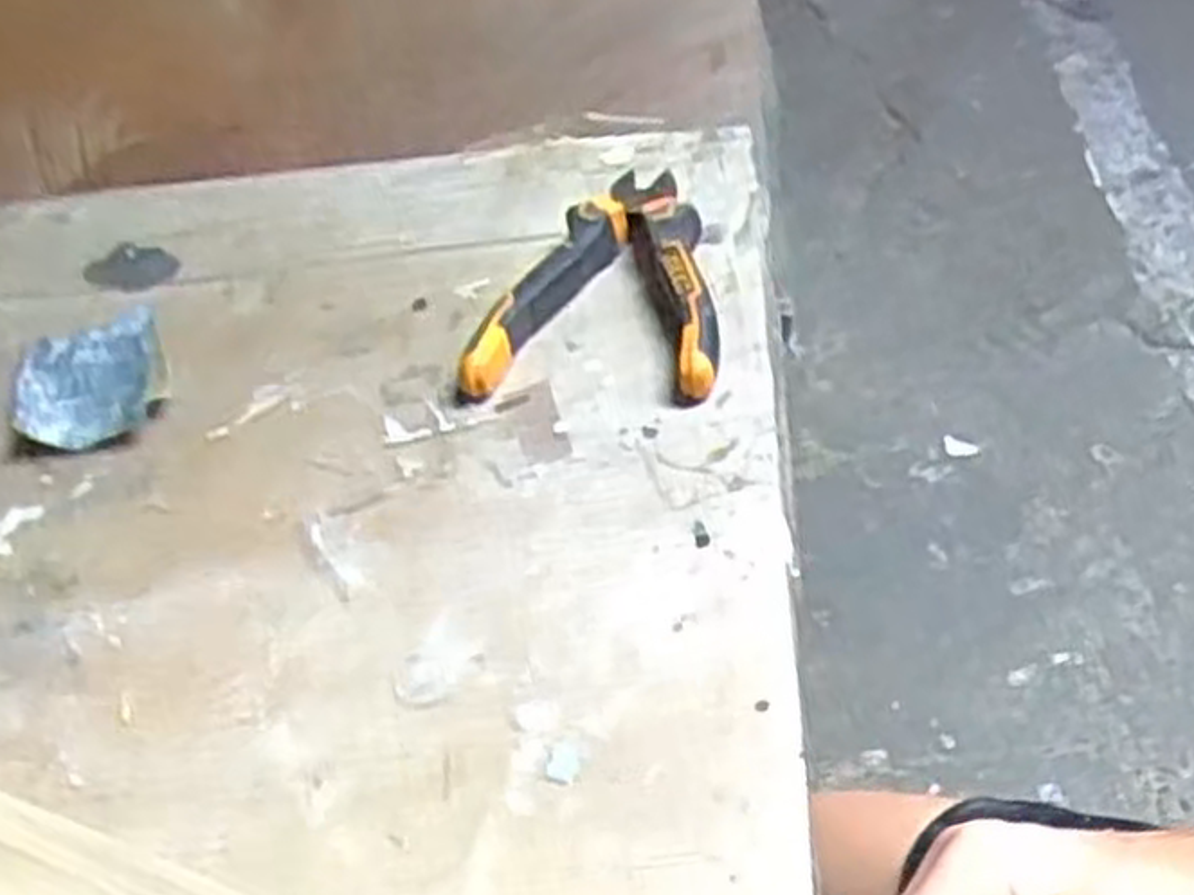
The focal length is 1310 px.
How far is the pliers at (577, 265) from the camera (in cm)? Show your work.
Edges: (459, 358), (721, 358)
Physical span across the line of sight ≈ 11.0 cm
Span in pixels = 721 − 459 = 262 px
Depth = focal length × physical span / span in pixels = 1310 × 11.0 / 262 = 55.0 cm
